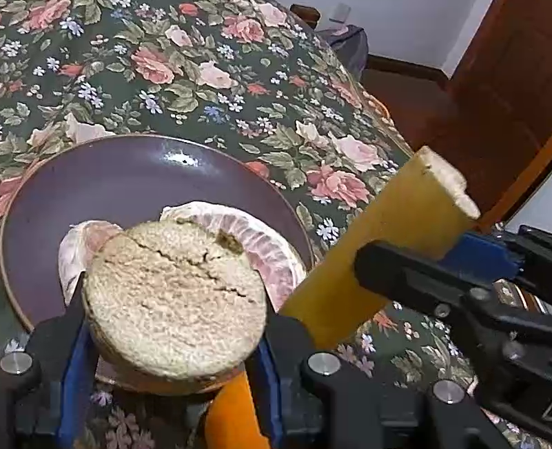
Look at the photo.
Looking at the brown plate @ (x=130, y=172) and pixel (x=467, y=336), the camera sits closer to pixel (x=467, y=336).
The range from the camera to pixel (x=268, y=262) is 25.0 cm.
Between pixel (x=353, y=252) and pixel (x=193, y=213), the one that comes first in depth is pixel (x=353, y=252).
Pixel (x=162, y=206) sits 27.8 cm from the camera.
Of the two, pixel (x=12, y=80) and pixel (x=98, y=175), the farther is pixel (x=12, y=80).
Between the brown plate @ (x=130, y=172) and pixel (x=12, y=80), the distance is 18.1 cm.
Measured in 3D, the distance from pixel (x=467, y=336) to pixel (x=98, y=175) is 24.5 cm.
